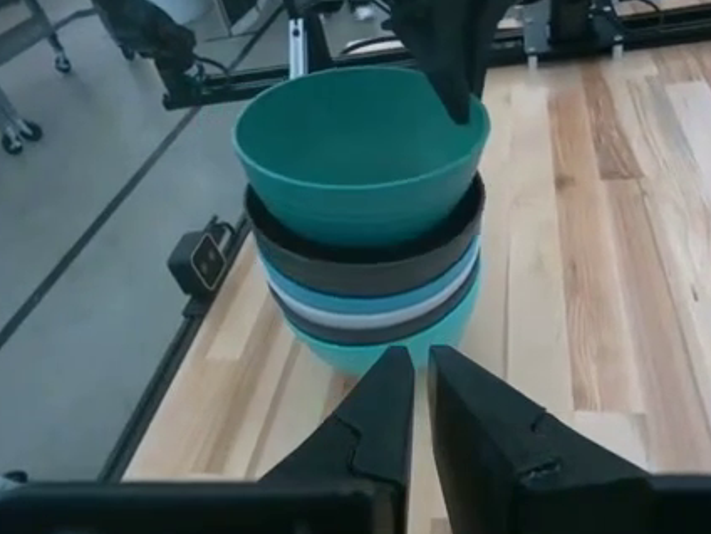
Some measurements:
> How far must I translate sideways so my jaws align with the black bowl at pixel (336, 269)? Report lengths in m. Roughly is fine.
0.03 meters left, roughly.
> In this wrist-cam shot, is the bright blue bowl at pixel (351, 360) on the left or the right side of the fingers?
Left, as far as I can tell.
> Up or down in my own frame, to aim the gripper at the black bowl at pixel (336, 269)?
Shift down.
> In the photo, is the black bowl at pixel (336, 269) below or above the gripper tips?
The black bowl at pixel (336, 269) appears above the gripper tips in the photo.
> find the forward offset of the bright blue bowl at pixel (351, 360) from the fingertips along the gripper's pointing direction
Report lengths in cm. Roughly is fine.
It's 21 centimeters.
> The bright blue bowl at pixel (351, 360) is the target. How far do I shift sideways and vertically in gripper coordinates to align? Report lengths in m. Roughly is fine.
Move 0.02 meters left and 0.12 meters down.
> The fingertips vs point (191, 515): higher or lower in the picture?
The fingertips are higher in the picture.
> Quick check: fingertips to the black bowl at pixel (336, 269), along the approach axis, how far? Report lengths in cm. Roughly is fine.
That'd be 18 centimeters.
